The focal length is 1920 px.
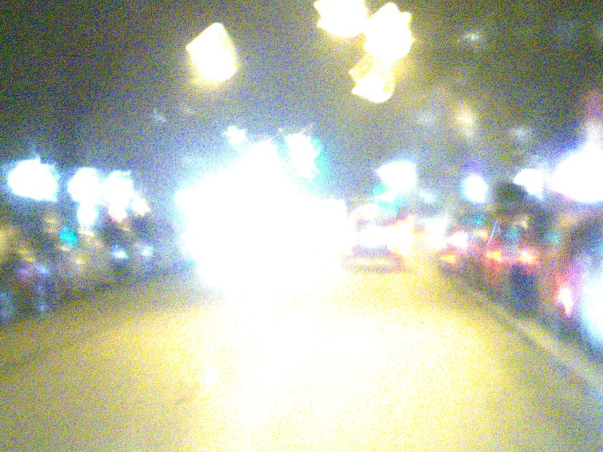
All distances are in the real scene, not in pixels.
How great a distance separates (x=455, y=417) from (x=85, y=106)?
2094 inches

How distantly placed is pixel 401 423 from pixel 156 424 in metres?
1.73

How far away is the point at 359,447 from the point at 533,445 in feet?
3.68

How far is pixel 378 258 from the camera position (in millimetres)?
52944

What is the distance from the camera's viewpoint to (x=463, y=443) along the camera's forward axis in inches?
498

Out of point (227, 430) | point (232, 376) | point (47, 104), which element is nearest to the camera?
point (227, 430)

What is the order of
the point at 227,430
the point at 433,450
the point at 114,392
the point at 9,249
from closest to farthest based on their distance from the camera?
the point at 433,450, the point at 227,430, the point at 114,392, the point at 9,249

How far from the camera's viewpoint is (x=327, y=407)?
48.4ft

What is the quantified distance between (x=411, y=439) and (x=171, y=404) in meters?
2.72

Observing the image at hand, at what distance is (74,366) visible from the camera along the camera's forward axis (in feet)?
59.7

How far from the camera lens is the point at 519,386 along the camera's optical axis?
16.4m

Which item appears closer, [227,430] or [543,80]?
[227,430]

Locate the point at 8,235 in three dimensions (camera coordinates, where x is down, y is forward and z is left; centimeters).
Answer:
(14, 2757, 417)

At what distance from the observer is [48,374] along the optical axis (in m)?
17.5

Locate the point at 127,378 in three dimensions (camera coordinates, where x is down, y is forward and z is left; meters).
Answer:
(1.34, 17.03, 1.53)

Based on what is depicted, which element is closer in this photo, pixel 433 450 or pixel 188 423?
pixel 433 450

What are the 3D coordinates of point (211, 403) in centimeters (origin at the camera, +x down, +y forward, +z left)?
(137, 1491, 70)

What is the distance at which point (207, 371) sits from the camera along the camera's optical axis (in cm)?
1764

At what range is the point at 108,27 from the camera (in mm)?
65487

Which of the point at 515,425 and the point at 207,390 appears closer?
the point at 515,425

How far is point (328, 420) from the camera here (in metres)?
14.0

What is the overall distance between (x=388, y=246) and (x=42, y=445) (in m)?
40.9

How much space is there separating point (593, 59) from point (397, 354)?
20.2m
